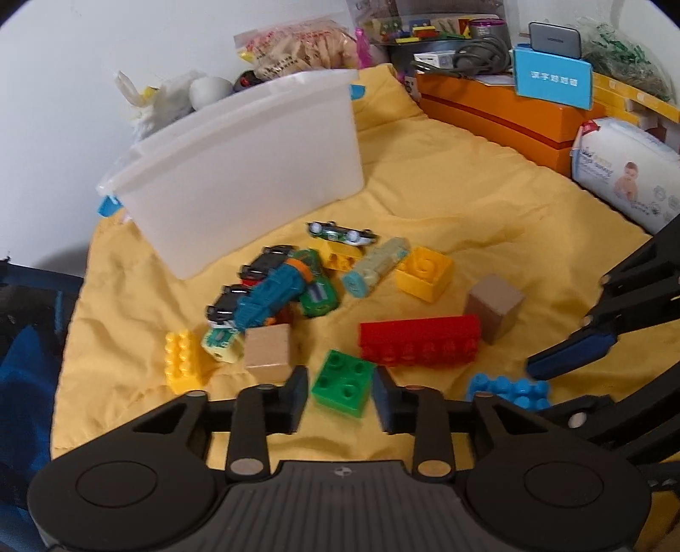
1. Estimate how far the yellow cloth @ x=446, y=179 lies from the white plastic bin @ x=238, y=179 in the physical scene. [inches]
8.6
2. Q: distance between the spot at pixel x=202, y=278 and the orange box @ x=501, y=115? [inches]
16.5
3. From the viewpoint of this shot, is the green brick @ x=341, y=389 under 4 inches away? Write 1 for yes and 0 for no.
0
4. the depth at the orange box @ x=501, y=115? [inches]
12.9
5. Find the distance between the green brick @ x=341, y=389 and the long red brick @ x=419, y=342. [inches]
2.1
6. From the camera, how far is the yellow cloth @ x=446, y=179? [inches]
12.4
